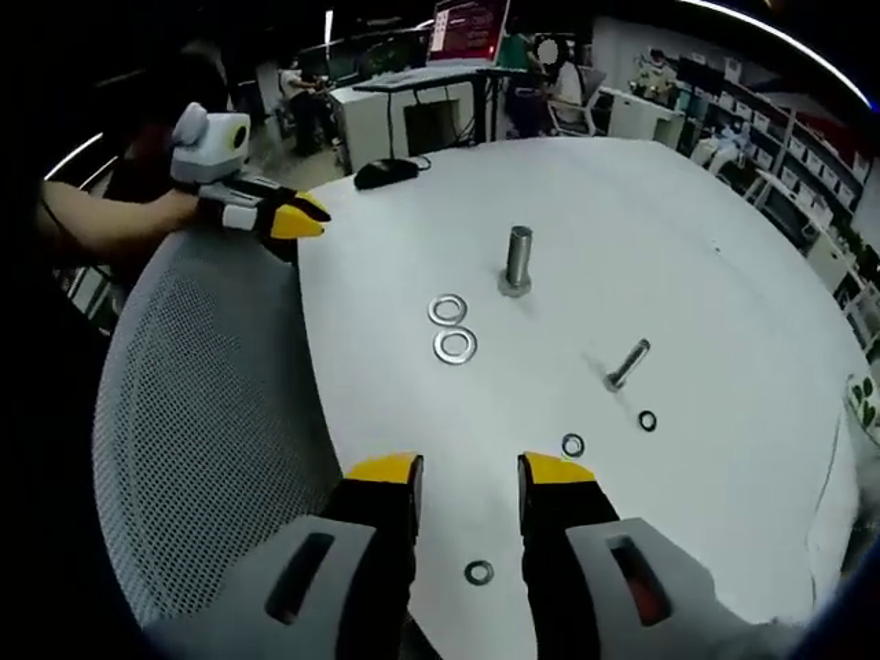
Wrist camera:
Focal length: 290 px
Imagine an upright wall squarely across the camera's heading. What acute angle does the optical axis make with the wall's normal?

around 54 degrees

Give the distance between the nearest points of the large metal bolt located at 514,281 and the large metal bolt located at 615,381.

around 105 mm

